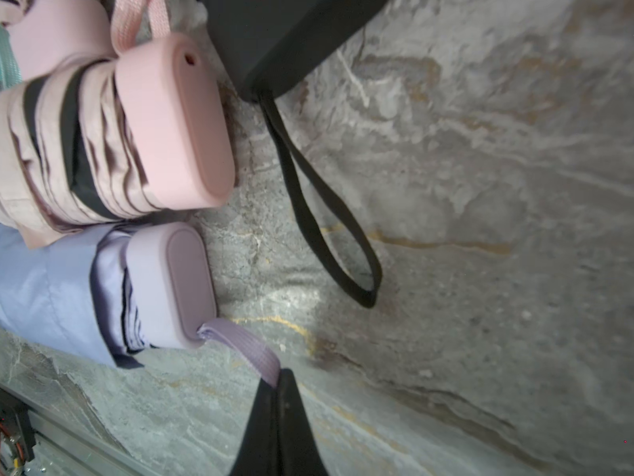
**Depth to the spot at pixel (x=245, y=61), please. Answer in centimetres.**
7.3

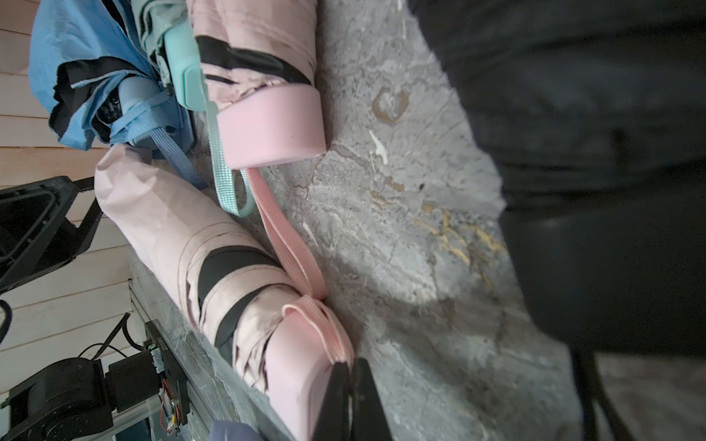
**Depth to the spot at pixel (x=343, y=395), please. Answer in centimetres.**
7.9

